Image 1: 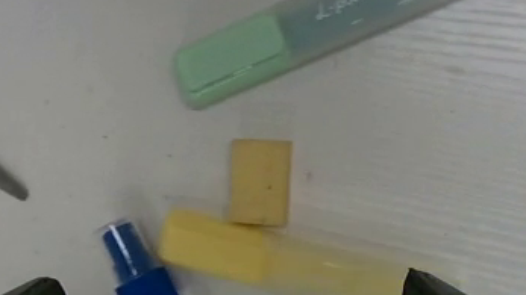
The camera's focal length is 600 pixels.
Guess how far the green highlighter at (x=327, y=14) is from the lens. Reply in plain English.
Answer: Maybe 8 in.
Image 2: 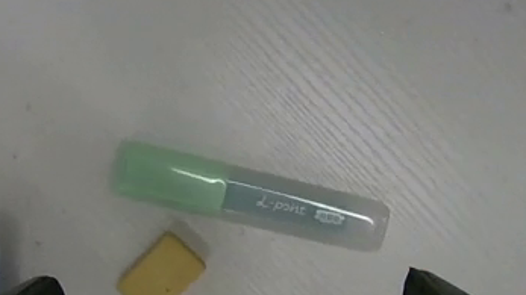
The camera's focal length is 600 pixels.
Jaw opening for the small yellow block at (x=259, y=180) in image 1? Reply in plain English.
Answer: Close to 1 in.
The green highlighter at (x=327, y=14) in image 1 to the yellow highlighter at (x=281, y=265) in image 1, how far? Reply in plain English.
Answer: They're about 4 in apart.
